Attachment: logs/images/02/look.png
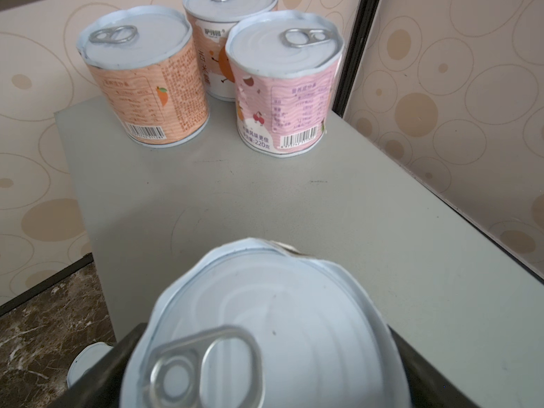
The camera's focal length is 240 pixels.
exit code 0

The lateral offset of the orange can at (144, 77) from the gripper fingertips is 0.07 m to the left.
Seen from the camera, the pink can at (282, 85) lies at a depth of 0.14 m.
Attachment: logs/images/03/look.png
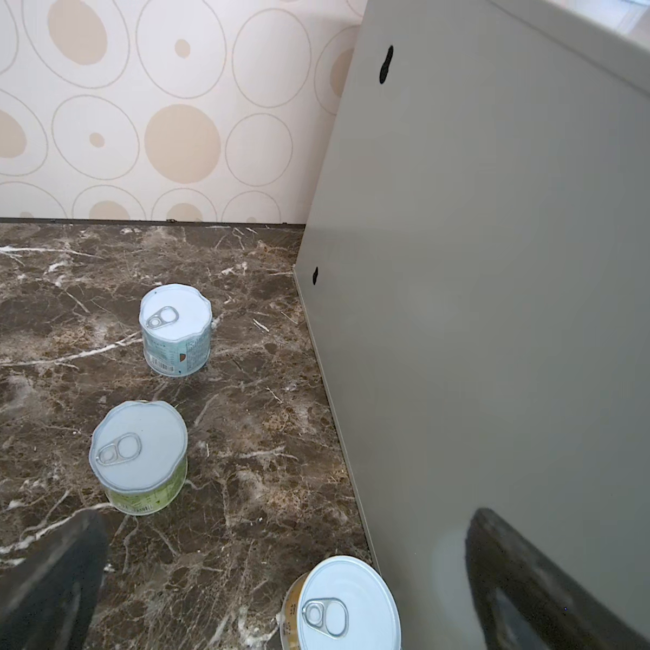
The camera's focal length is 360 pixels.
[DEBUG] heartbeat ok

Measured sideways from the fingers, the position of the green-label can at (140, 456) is 0.11 m to the left.
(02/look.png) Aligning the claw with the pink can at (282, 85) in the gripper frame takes 0.01 m to the right and 0.08 m up.
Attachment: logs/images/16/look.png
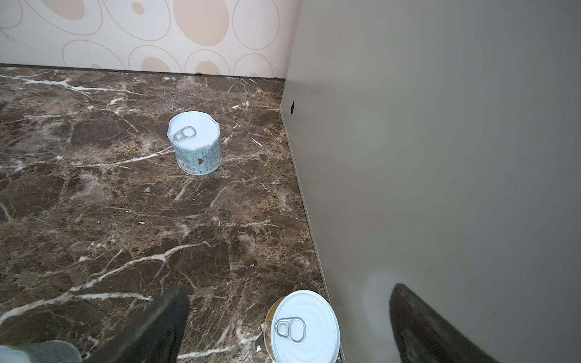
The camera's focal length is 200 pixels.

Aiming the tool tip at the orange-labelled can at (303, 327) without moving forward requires 0.02 m to the right and 0.14 m down.
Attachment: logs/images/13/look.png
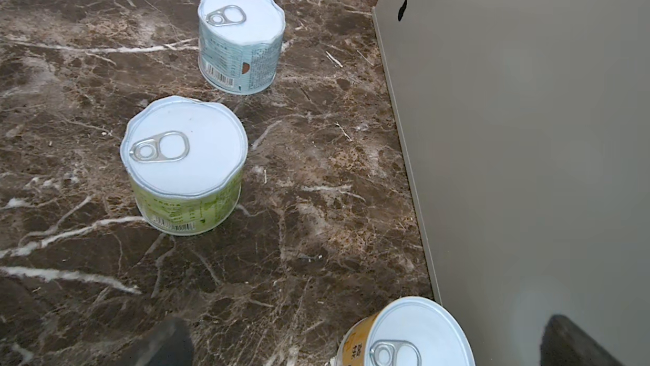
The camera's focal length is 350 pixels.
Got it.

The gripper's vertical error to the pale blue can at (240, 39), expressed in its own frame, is 0.02 m up.
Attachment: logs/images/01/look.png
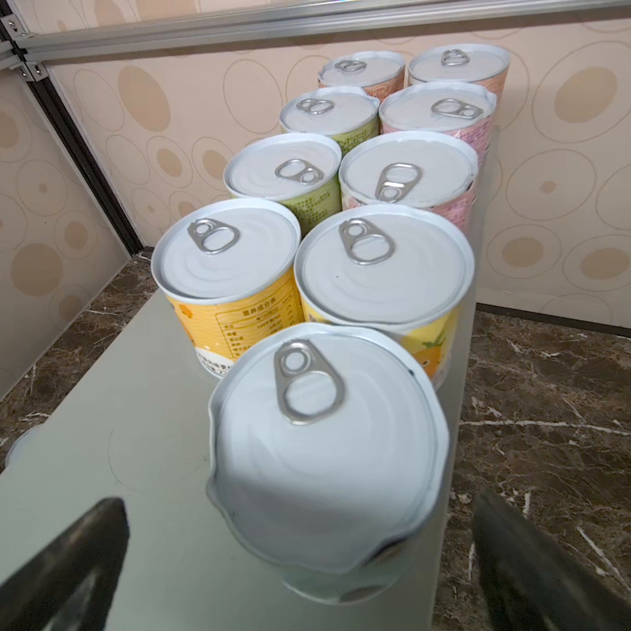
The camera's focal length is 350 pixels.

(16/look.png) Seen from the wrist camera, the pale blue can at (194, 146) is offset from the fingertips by 0.13 m to the left.
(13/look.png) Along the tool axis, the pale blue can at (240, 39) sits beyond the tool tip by 0.24 m.
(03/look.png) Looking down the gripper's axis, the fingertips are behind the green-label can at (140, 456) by 0.16 m.
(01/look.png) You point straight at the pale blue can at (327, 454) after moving 0.01 m to the right and 0.01 m up.
